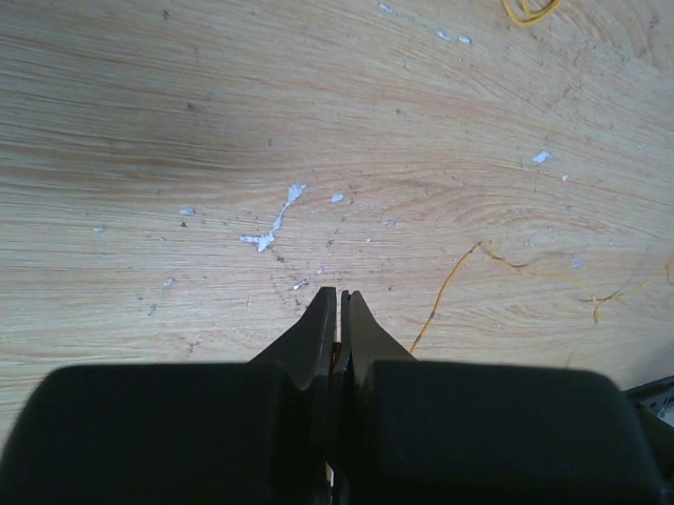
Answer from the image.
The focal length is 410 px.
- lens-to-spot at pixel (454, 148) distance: 10 inches
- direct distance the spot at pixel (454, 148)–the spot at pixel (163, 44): 6 inches
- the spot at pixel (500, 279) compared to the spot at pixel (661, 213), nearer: The spot at pixel (500, 279)
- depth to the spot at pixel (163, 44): 6 inches
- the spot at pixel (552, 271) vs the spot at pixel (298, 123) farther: The spot at pixel (552, 271)
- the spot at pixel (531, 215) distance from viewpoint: 12 inches
